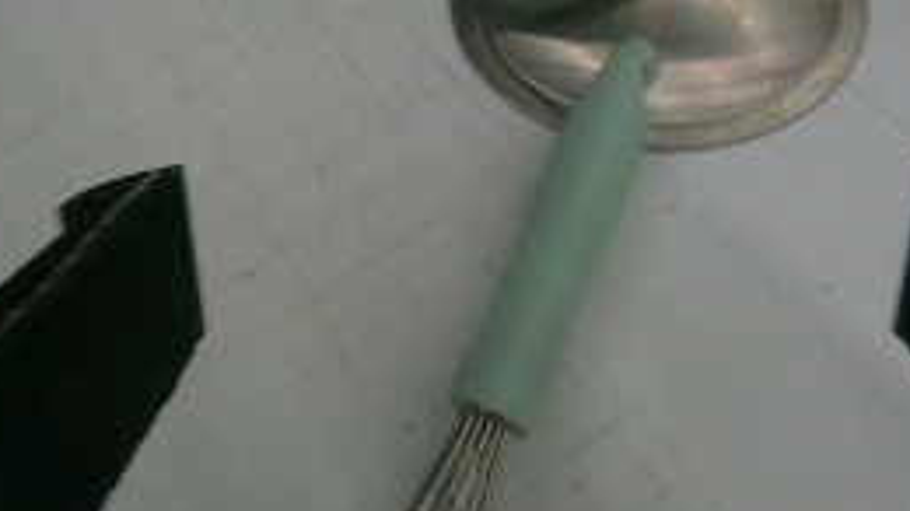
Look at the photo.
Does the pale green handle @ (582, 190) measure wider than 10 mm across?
yes

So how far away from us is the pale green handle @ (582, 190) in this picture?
About 0.206 m from the camera.

